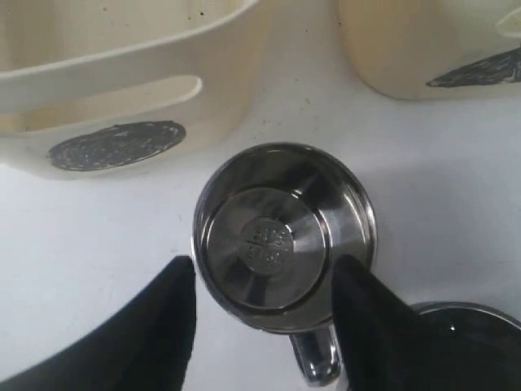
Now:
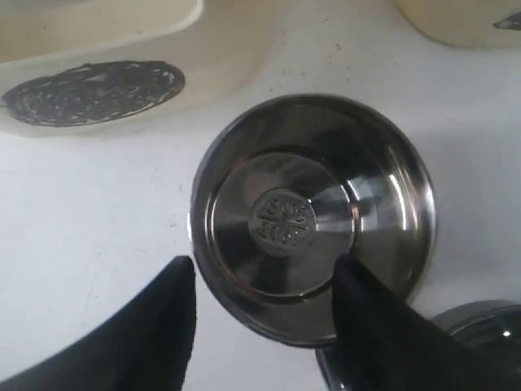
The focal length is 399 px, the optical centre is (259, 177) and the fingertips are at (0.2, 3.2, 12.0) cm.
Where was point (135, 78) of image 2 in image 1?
[149, 133]
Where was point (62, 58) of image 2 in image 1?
[98, 122]
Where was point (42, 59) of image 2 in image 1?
[84, 123]
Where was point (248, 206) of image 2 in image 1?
[237, 232]
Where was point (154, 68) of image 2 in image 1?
[164, 125]
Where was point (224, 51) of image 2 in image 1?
[216, 111]
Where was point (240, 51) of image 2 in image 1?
[228, 110]
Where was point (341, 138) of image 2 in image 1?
[306, 173]
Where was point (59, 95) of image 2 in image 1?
[91, 147]
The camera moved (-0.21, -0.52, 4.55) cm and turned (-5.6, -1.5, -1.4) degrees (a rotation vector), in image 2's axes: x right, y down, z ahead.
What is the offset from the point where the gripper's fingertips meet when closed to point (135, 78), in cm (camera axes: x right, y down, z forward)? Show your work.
Same point in image 1: (149, 133)
Lens distortion: small
Corrected for the turn = (149, 133) rotated by (5.6, 1.5, 1.4) degrees = (160, 91)
Parallax in x = 160 - 135 = 25 px
Pixels from centre = 160 - 259 = -99 px
Depth = (focal length · move right - pixels from centre · move ahead) / parallax = (399 · (-0.21) - (-99) · 4.55) / 25 = (-83.79 - (-450.45)) / 25 = 366.66 / 25 = 14.7 cm
Right of the camera = (x - centre x) · depth / focal length = (135 - 259) · 14.7 / 399 = -4.6 cm
Down from the camera = (y - centre y) · depth / focal length = (78 - 177) · 14.7 / 399 = -3.6 cm
From the fingertips = (right, down, depth) - fingertips = (-4.6, -3.6, 14.7) - (0.2, 3.2, 12.0) = (-4.8, -6.8, 2.7) cm
Would the fingertips close on that exact spot? no
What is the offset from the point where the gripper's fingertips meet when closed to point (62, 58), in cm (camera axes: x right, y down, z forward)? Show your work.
Same point in image 1: (98, 122)
Lens distortion: small
Corrected for the turn = (98, 122) rotated by (5.6, 1.5, 1.4) degrees = (109, 79)
Parallax in x = 109 - 62 = 47 px
Pixels from centre = 109 - 259 = -150 px
Depth = (focal length · move right - pixels from centre · move ahead) / parallax = (399 · (-0.21) - (-150) · 4.55) / 47 = (-83.79 - (-682.5)) / 47 = 598.71 / 47 = 12.7 cm
Right of the camera = (x - centre x) · depth / focal length = (62 - 259) · 12.7 / 399 = -6.3 cm
Down from the camera = (y - centre y) · depth / focal length = (58 - 177) · 12.7 / 399 = -3.8 cm
From the fingertips = (right, down, depth) - fingertips = (-6.3, -3.8, 12.7) - (0.2, 3.2, 12.0) = (-6.5, -7.0, 0.7) cm
Would the fingertips close on that exact spot? no
